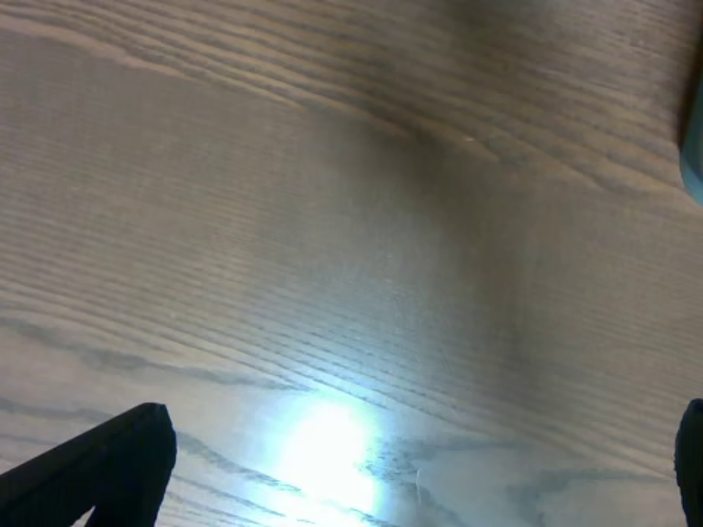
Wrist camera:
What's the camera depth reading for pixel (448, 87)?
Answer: 31.9 centimeters.
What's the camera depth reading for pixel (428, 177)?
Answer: 32.0 centimeters.
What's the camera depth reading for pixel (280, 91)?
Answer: 32.8 centimeters.
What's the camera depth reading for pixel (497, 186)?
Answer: 31.6 centimeters.
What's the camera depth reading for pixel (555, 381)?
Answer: 31.1 centimeters.
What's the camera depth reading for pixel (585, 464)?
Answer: 30.9 centimeters.
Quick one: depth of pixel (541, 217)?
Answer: 31.3 centimeters.
